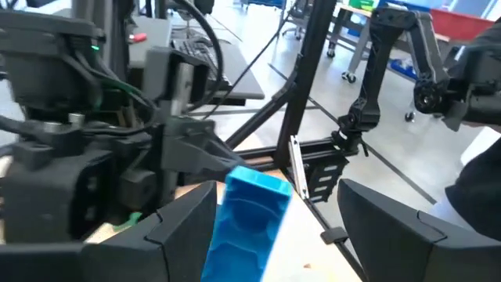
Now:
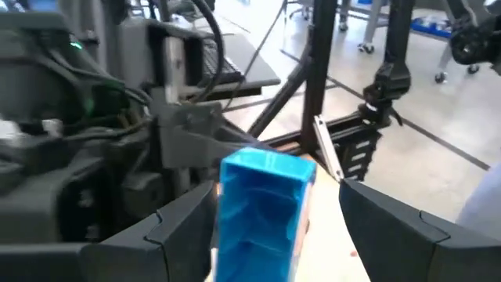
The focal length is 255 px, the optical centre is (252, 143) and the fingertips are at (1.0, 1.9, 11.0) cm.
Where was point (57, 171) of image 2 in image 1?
[75, 157]
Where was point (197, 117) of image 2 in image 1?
[195, 131]
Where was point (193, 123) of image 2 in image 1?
[191, 135]
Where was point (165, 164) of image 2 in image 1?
[162, 166]
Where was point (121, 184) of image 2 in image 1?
[120, 176]
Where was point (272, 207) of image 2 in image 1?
[253, 217]
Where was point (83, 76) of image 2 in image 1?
[97, 76]
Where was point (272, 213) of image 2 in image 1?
[251, 222]
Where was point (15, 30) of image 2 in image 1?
[53, 34]
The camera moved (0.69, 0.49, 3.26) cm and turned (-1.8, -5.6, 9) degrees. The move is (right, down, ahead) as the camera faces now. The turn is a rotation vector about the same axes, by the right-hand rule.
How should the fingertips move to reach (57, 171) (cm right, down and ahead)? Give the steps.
Same point in image 1: (75, 157)
Lens distortion: small
Without the rotation = (75, 157) rotated by (1.8, 5.6, -9) degrees = (113, 172)
Parallax in x = 113 − 57 = 56 px
Pixels from centre = 113 − 252 = -139 px
Depth = (focal length × move right − pixels from centre × move ahead) ÷ parallax = (255 × 0.69 − (-139) × 3.26) ÷ 56 = (175.95 − (-453.14)) ÷ 56 = 629.09 ÷ 56 = 11.2 cm
Right of the camera ≈ -8.7 cm
Down from the camera ≈ 1.3 cm
Offset = (right, down, depth) − fingertips = (-8.7, 1.3, 11.2) − (1.0, 1.9, 11.0) = (-9.7, -0.6, 0.2) cm
Is that point where the fingertips would close? no
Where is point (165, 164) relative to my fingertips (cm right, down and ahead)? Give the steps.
Same point in image 1: (162, 166)
Lens distortion: small
Without the rotation = (162, 166) rotated by (1.8, 5.6, -9) degrees = (193, 169)
Parallax in x = 193 − 165 = 28 px
Pixels from centre = 193 − 252 = -59 px
Depth = (focal length × move right − pixels from centre × move ahead) ÷ parallax = (255 × 0.69 − (-59) × 3.26) ÷ 28 = (175.95 − (-192.34)) ÷ 28 = 368.29 ÷ 28 = 13.2 cm
Right of the camera = (x − centre x) × depth ÷ focal length = (165 − 252) × 13.2 ÷ 255 = -4.5 cm
Down from the camera = (y − centre y) × depth ÷ focal length = (164 − 143) × 13.2 ÷ 255 = 1.1 cm
Offset = (right, down, depth) − fingertips = (-4.5, 1.1, 13.2) − (1.0, 1.9, 11.0) = (-5.5, -0.8, 2.2) cm
Is that point where the fingertips would close? no
